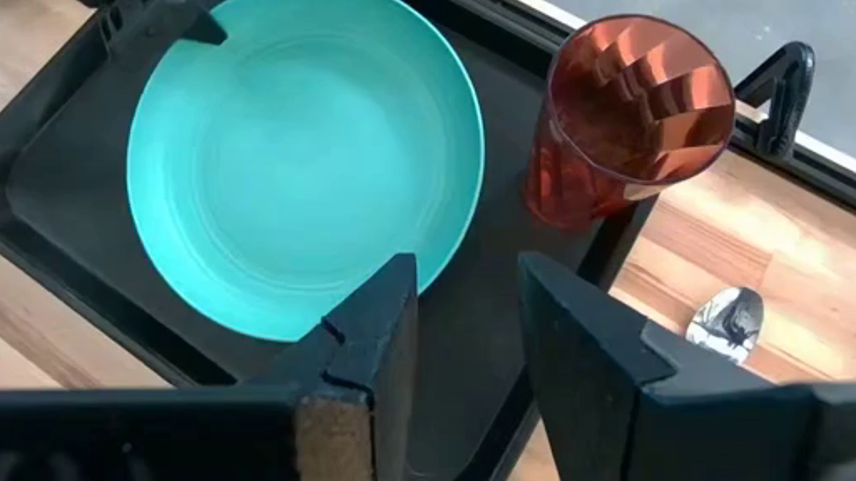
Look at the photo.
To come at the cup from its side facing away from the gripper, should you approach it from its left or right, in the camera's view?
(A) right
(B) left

A

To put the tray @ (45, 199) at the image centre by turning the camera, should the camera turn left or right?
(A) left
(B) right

A

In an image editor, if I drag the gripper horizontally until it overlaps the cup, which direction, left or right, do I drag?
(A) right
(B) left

A

